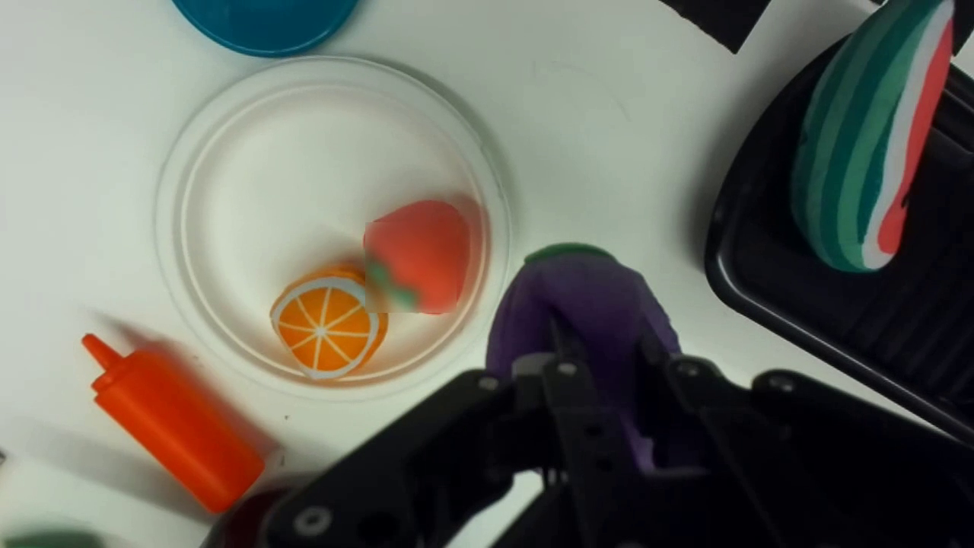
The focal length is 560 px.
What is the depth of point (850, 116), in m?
0.241
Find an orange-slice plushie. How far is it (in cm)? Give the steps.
Position in the image: (323, 326)
Edges: (305, 277), (356, 368)
Size in pixels = √((356 - 305)² + (368 - 277)²) = 104 px
Physical size ≈ 5.1 cm
Distance from the camera = focal length · physical size / size in pixels = 560 · 5.1 / 104 = 27.5 cm
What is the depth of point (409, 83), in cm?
28.0
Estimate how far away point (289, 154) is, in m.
0.288
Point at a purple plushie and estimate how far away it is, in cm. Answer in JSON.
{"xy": [582, 297], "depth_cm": 15.8}
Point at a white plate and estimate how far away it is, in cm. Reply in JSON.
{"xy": [259, 145], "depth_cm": 28.6}
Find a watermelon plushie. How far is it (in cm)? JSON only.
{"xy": [853, 168], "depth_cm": 24.5}
